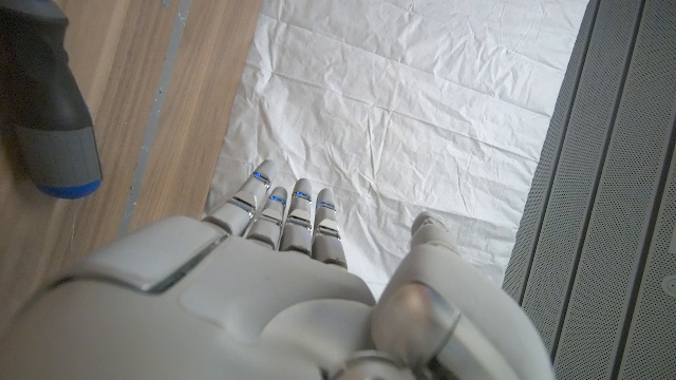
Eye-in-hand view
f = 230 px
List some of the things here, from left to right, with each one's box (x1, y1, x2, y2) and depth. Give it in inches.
- white cloth sheet: [205, 0, 587, 297]; 23.4 in
- grey perforated metal panel: [503, 0, 599, 303]; 53.5 in
- grey perforated metal panel: [522, 0, 641, 350]; 47.5 in

